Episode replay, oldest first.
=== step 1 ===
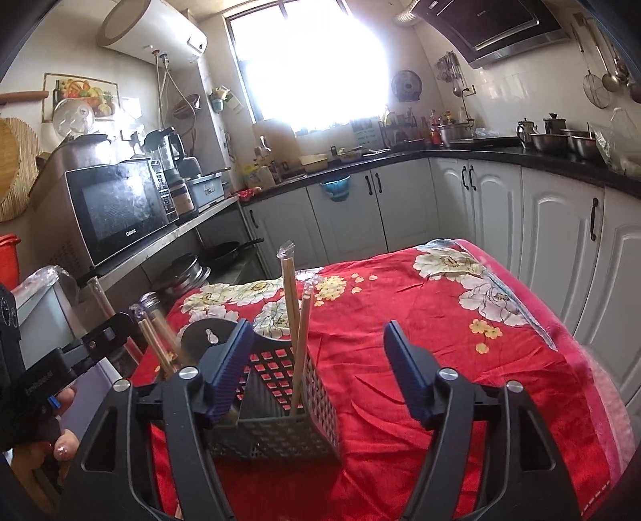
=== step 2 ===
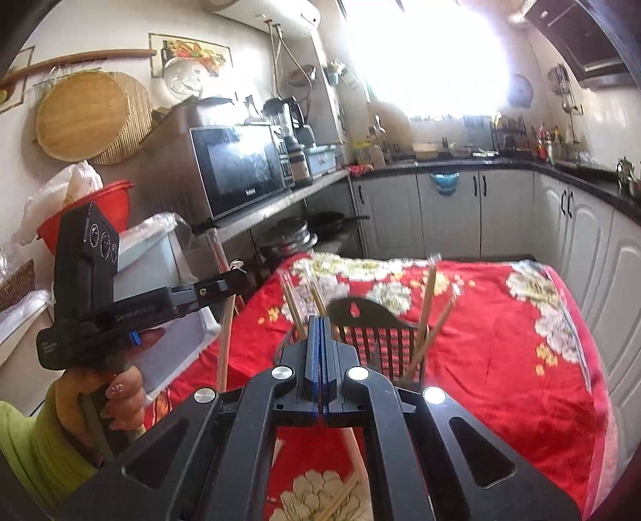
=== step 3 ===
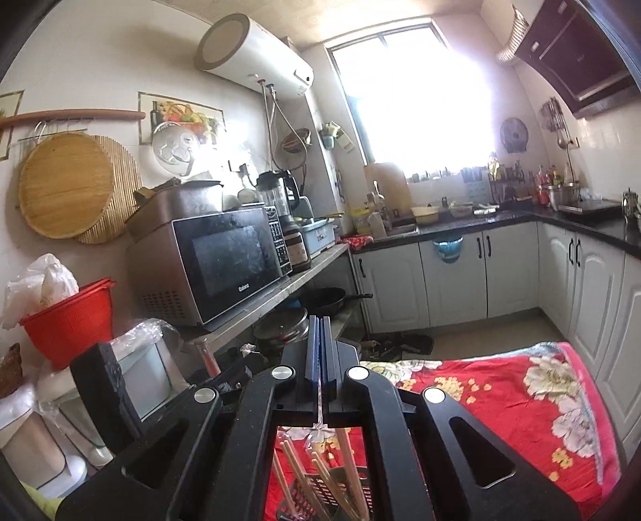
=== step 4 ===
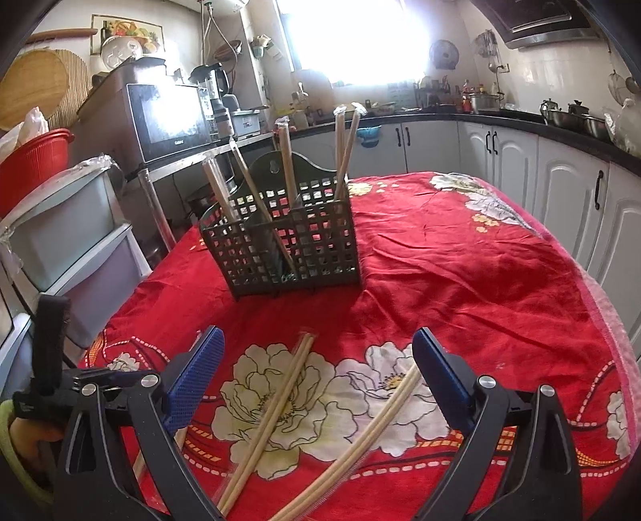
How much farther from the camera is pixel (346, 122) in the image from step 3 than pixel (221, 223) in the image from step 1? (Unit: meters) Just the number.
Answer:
0.33
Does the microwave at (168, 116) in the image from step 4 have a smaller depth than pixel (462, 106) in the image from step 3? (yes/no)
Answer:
Yes
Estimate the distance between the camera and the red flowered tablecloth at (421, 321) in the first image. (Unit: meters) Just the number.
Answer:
0.34
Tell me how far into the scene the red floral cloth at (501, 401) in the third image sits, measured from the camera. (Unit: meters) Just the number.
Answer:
0.32
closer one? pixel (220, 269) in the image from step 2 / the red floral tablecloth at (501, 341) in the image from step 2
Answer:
red floral tablecloth at (501, 341) in the image from step 2
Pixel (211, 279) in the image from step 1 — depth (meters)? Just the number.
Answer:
1.15
